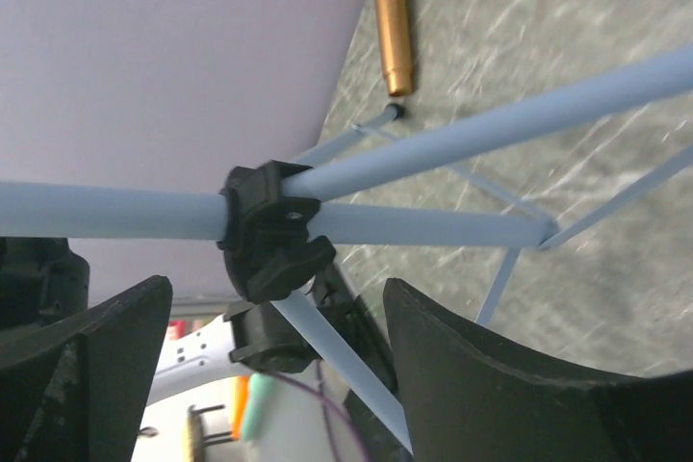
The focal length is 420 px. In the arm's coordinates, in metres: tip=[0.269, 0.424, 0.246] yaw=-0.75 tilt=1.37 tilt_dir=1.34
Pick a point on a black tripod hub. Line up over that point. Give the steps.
Black tripod hub: pixel (271, 231)
Where the gripper would land: (661, 285)
Error right in the picture ≈ -0.008 m
Error up in the picture ≈ 0.019 m
Picture right, in the arm's axes = (cos(yaw), sin(yaw)) = (cos(-0.75), sin(-0.75)) = (0.732, -0.682)
Picture up, in the arm's axes = (-sin(yaw), cos(yaw)) = (0.682, 0.732)
Move = error right × picture right + error up × picture up = -0.008 × (0.732, -0.682) + 0.019 × (0.682, 0.732) = (0.007, 0.019) m
New position = tip + move = (0.269, 0.424) + (0.007, 0.019) = (0.276, 0.443) m
Distance to move = √(0.007² + 0.019²) = 0.02025 m
Lined up to begin with (within 0.02 m)? 0.02025 ≥ 0.02, so no
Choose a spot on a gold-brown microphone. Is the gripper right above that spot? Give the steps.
Gold-brown microphone: pixel (393, 43)
Where the gripper would land: (661, 285)
Error right in the picture ≈ -0.186 m
Error up in the picture ≈ 0.249 m
Picture right, in the arm's axes = (cos(yaw), sin(yaw)) = (cos(-0.75), sin(-0.75)) = (0.732, -0.682)
Picture up, in the arm's axes = (-sin(yaw), cos(yaw)) = (0.682, 0.732)
Move = error right × picture right + error up × picture up = -0.186 × (0.732, -0.682) + 0.249 × (0.682, 0.732) = (0.034, 0.309) m
New position = tip + move = (0.269, 0.424) + (0.034, 0.309) = (0.303, 0.733) m
Distance to move = √(0.034² + 0.309²) = 0.311 m
Lined up (within 0.02 m)? 0.311 ≥ 0.02, so no
